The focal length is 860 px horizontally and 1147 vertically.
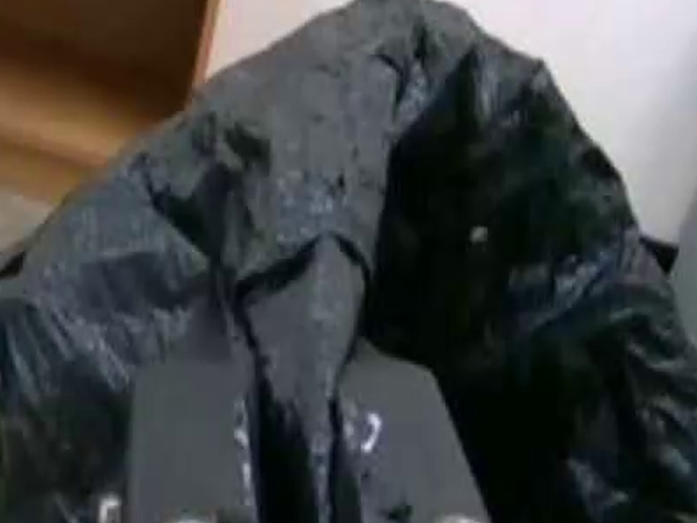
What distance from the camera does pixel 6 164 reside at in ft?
3.287

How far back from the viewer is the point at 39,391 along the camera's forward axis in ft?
0.416

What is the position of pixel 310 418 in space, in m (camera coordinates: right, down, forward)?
(-0.005, 0.015, 0.110)

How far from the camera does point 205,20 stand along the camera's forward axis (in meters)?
0.979

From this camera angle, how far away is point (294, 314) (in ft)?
0.401

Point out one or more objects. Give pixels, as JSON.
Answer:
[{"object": "black bag", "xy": [476, 192]}]

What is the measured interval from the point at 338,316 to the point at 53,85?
1081 mm

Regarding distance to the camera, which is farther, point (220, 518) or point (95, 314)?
point (95, 314)

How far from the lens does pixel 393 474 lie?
0.333 ft

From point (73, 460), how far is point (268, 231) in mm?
40

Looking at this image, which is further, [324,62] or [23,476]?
[324,62]

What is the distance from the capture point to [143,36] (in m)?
1.269

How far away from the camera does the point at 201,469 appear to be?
0.098 meters

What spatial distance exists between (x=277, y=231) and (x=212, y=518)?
47mm

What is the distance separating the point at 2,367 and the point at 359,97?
0.241 feet

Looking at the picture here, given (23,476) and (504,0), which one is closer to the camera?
(23,476)

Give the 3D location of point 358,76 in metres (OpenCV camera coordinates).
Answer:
(0.001, -0.026, 0.166)

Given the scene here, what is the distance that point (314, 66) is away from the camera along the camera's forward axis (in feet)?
0.548
